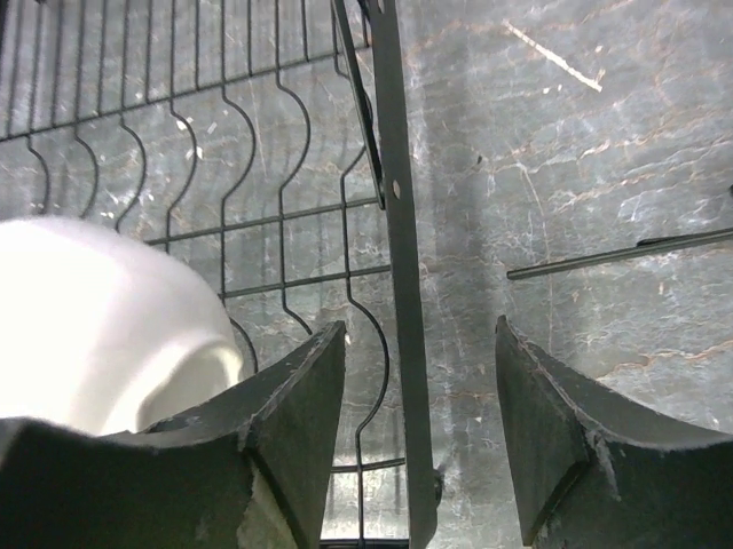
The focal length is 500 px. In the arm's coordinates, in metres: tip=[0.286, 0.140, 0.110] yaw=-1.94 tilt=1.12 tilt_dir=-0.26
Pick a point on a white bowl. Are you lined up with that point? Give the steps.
White bowl: pixel (88, 348)
Where the gripper would land, going straight down: (471, 353)
Offset right in the picture: about -0.066 m
Offset up in the picture: about -0.007 m
Picture right, in the arm's axes = (cos(yaw), sin(yaw)) = (cos(-1.94), sin(-1.94)) = (-0.361, -0.933)
Picture up, in the arm's axes = (-sin(yaw), cos(yaw)) = (0.933, -0.361)
Move = offset right * picture right + offset up * picture up = -0.066 * (-0.361, -0.933) + (-0.007) * (0.933, -0.361) = (0.017, 0.064) m
Target = tip + move = (0.286, 0.140) + (0.017, 0.064) = (0.303, 0.204) m
Distance to move = sqrt(0.017^2 + 0.064^2) = 0.066 m
Lined up (within 0.02 m)? 0.066 >= 0.02, so no
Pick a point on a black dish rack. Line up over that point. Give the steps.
Black dish rack: pixel (175, 120)
Where the gripper would land, going straight down: (471, 353)
Offset right in the picture: about -0.188 m
Offset up in the picture: about 0.153 m
Picture right, in the arm's axes = (cos(yaw), sin(yaw)) = (cos(-1.94), sin(-1.94)) = (-0.361, -0.933)
Picture up, in the arm's axes = (-sin(yaw), cos(yaw)) = (0.933, -0.361)
Move = offset right * picture right + offset up * picture up = -0.188 * (-0.361, -0.933) + 0.153 * (0.933, -0.361) = (0.211, 0.120) m
Target = tip + move = (0.286, 0.140) + (0.211, 0.120) = (0.497, 0.260) m
Distance to move = sqrt(0.211^2 + 0.120^2) = 0.243 m
Lined up before the move (within 0.02 m)? 0.243 >= 0.02, so no
